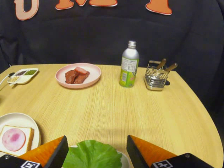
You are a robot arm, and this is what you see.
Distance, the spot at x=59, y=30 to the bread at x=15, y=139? around 69.9 cm
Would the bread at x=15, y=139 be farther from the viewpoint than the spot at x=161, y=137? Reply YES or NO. NO
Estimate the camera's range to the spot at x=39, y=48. around 70.9 cm
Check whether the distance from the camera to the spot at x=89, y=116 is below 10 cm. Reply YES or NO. NO
